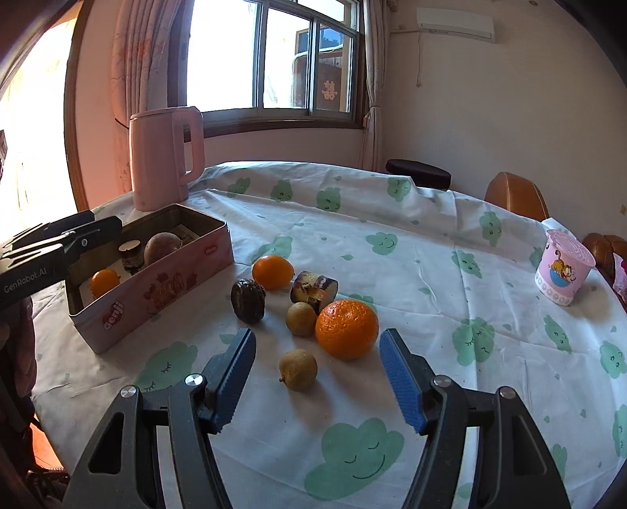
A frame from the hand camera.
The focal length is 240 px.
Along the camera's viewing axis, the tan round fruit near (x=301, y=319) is 181 mm out.
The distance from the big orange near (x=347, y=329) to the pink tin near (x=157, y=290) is 176 mm.
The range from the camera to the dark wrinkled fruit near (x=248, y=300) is 183 mm.
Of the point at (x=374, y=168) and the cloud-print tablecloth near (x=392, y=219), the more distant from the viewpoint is the point at (x=374, y=168).
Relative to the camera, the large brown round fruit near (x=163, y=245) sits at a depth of 220 mm.
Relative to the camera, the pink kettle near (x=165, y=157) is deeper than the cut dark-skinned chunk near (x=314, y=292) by 177 mm.
